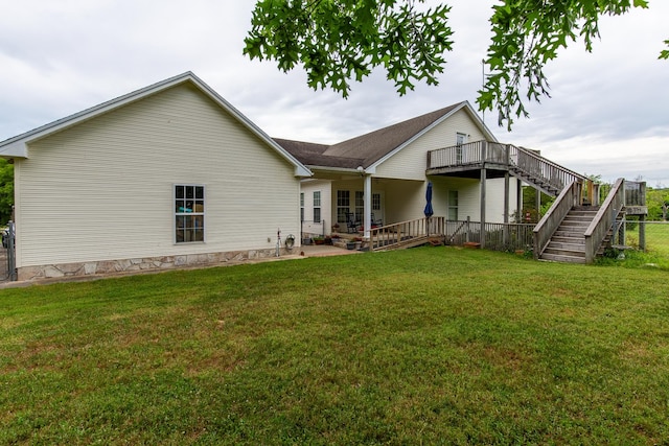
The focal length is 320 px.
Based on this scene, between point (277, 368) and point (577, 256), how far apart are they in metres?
10.3

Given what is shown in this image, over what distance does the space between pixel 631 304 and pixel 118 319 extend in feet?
26.8

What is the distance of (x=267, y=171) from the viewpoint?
1120 centimetres

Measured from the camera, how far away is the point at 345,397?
285 cm

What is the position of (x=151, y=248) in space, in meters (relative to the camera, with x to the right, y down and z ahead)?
(-5.28, 0.72, 9.34)

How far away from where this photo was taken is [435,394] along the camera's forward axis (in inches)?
113

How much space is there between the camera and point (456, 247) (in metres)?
14.0

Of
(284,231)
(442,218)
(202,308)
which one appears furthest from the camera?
(442,218)

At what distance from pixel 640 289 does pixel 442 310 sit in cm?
424

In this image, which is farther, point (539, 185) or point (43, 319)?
point (539, 185)

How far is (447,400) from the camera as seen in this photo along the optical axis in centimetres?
278

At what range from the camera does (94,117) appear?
8430 millimetres

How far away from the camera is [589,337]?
4.02 meters

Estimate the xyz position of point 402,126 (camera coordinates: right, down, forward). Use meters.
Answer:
(3.80, -5.34, 18.00)

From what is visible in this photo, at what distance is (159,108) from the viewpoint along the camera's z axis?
9.30 metres

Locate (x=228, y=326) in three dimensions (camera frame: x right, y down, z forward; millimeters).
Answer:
(-1504, 1466, 4598)

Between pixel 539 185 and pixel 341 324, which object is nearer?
pixel 341 324

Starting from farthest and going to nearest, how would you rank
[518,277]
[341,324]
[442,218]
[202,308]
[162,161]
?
[442,218]
[162,161]
[518,277]
[202,308]
[341,324]

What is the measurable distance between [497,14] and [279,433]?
3914 millimetres

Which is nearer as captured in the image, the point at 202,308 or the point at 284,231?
the point at 202,308

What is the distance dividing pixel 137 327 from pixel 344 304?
3.11 m

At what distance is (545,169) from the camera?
43.4 ft

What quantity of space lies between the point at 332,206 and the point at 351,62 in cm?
1370
